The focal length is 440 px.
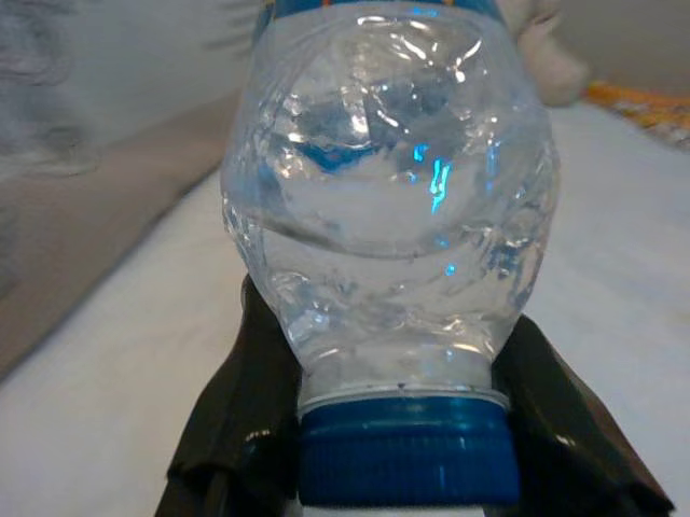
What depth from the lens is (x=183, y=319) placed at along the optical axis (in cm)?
28.9

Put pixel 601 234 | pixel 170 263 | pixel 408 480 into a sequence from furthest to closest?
pixel 601 234
pixel 170 263
pixel 408 480

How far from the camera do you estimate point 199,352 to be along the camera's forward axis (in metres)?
0.268

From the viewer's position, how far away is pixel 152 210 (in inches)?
15.69

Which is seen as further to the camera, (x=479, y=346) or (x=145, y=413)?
(x=145, y=413)

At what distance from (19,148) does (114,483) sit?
253mm

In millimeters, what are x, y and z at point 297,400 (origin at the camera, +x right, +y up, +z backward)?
(-7, -20, -63)

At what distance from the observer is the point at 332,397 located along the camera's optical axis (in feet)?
0.200

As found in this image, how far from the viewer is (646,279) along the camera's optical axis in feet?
1.322

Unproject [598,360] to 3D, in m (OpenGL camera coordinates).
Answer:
(0.177, -0.070, -0.308)

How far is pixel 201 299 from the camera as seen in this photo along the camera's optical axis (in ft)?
1.008

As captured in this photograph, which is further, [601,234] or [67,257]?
[601,234]

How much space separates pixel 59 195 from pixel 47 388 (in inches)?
6.37

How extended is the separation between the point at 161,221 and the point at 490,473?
1.250ft

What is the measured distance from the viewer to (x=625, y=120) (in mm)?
924

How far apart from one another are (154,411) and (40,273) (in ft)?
0.452

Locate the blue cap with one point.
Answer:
(402, 452)

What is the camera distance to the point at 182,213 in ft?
1.317
